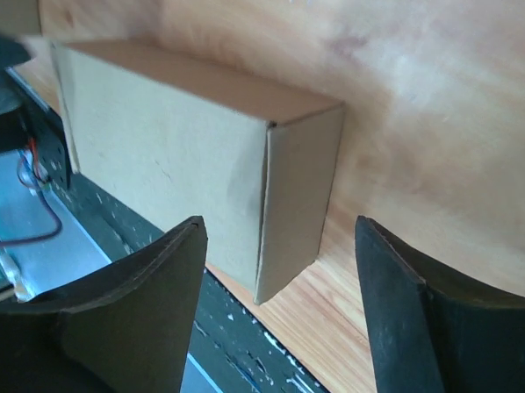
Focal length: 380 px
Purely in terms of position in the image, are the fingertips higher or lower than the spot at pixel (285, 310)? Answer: higher
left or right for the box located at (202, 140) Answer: left
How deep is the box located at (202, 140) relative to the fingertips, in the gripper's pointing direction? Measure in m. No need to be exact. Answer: 0.04 metres
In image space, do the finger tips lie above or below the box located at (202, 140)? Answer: below
